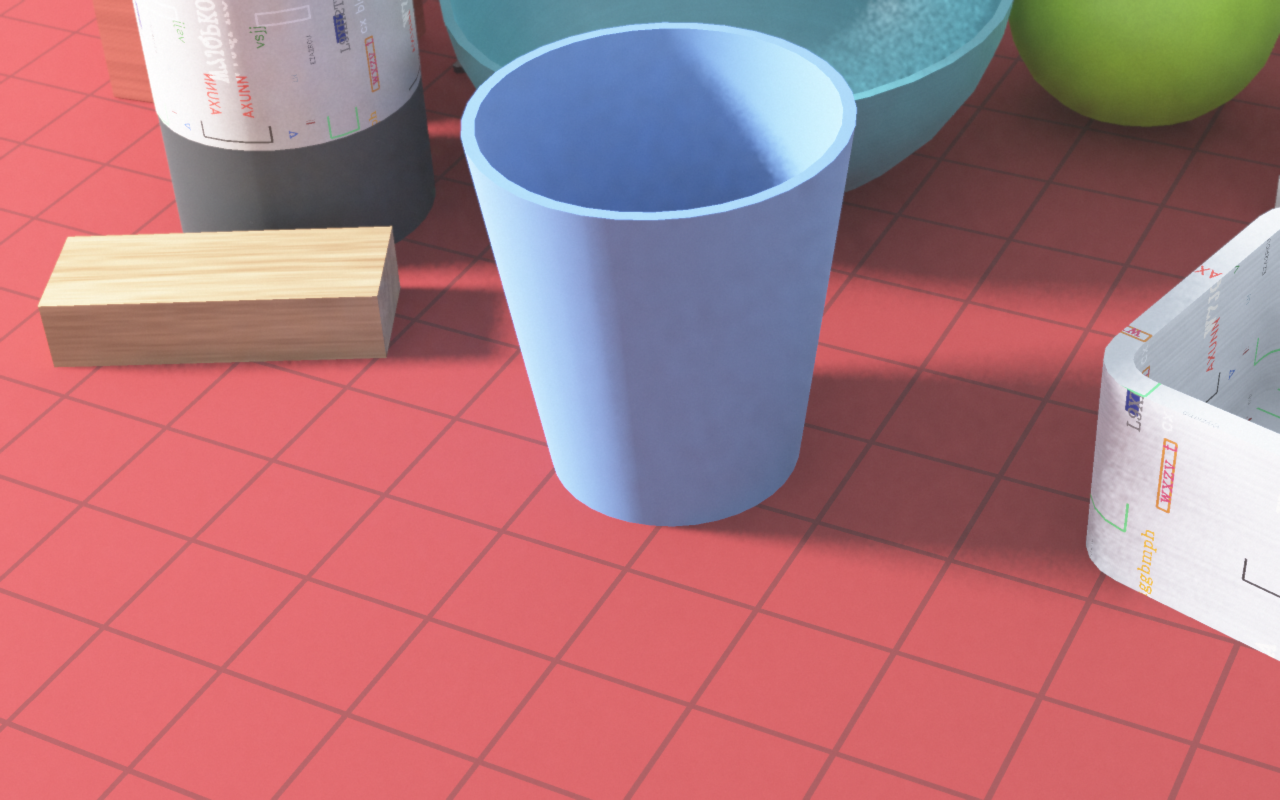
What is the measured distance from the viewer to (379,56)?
1.935 feet

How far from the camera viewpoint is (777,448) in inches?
20.18

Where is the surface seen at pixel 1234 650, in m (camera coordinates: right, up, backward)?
(0.130, -0.055, -0.473)

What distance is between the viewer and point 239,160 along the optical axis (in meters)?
0.593

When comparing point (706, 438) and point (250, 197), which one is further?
point (250, 197)

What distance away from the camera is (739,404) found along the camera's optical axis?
49.2 centimetres

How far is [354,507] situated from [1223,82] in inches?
11.05

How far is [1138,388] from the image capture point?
0.462m

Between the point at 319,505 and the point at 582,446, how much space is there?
0.230 feet

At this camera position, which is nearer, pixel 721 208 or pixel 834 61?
pixel 721 208

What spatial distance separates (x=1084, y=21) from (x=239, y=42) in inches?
9.29

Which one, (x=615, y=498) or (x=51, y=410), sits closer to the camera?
(x=615, y=498)

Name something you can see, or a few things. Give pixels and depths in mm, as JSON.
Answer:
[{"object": "cup", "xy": [667, 299], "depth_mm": 464}]

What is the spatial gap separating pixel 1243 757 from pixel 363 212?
0.289 metres

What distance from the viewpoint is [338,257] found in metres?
0.582

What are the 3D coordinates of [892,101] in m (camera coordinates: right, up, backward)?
(0.066, 0.078, -0.566)

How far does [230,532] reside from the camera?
523 millimetres

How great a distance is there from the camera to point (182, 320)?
57.2 cm
